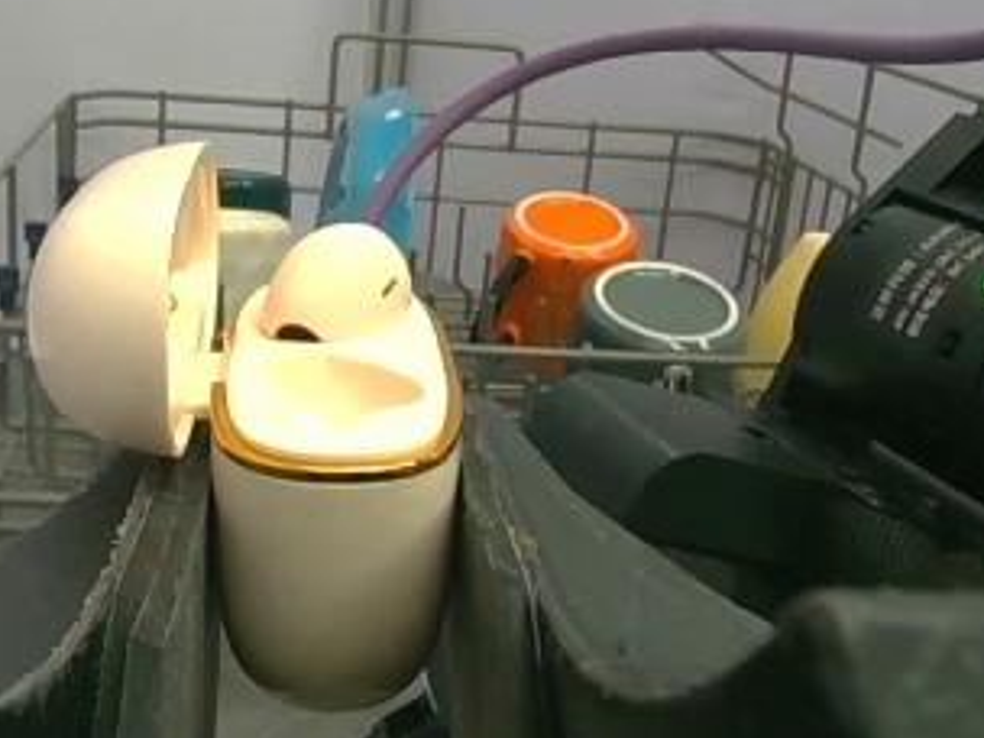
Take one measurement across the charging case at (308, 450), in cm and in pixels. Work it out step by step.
Actual size ~ 5.1 cm
Edge pixels: (106, 168), (435, 628)
Apparent size = sqrt((435 - 106)**2 + (628 - 168)**2) = 566 px
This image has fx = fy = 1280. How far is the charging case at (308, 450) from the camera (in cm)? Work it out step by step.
Distance from the camera = focal length * actual size / apparent size = 1280 * 5.1 / 566 = 11.5 cm
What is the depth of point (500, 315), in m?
0.783
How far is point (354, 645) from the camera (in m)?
0.112
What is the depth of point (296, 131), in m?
1.015
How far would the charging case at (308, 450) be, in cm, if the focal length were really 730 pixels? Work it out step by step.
Distance from the camera = focal length * actual size / apparent size = 730 * 5.1 / 566 = 6.6 cm
